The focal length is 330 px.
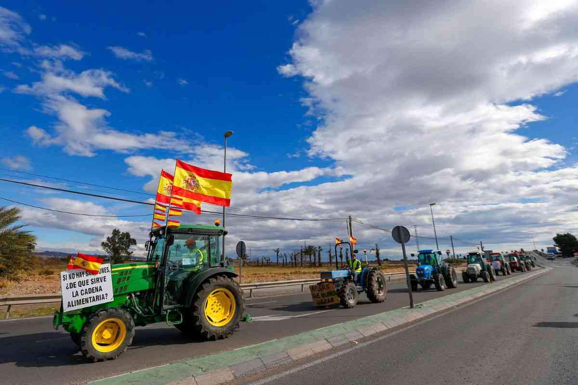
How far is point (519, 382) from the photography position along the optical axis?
4.15 meters

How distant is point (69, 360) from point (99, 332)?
29.8 inches

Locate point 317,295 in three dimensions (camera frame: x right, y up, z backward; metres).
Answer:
(1.06, -3.82, -12.25)

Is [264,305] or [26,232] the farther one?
[26,232]

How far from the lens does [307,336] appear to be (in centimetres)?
654

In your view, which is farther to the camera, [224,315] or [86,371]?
[224,315]

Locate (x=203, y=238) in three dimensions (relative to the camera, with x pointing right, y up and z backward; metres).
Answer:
(-1.94, -1.04, -7.48)

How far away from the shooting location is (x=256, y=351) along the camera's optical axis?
552 cm

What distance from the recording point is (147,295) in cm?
652

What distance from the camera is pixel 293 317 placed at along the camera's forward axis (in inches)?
389

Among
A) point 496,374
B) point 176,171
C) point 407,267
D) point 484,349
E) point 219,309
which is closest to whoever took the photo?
point 496,374

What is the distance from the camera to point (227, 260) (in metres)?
8.08

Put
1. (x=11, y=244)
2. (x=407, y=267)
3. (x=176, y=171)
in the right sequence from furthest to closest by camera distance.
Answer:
(x=11, y=244)
(x=176, y=171)
(x=407, y=267)

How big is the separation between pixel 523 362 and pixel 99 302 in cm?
692

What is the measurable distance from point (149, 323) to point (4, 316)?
28.4 feet

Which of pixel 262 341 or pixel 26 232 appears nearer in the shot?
pixel 262 341

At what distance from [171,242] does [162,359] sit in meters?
2.11

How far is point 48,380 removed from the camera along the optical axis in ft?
15.4

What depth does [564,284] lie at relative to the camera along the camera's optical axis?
1902 centimetres

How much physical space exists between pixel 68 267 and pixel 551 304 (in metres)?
13.8

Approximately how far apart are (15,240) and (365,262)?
60.2 ft

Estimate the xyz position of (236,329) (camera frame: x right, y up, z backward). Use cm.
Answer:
(-127, -330, -795)

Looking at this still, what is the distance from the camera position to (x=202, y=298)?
260 inches
